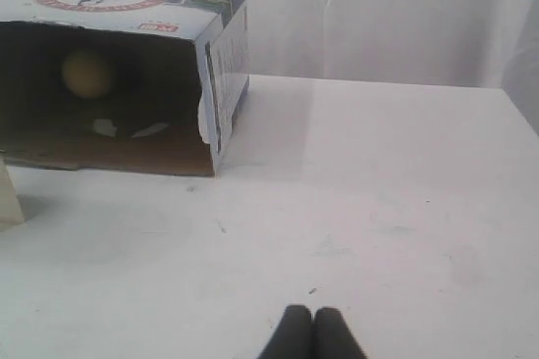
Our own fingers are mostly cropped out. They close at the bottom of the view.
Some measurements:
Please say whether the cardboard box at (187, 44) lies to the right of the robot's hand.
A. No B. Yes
A
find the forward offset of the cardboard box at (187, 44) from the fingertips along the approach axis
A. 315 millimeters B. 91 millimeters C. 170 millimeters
A
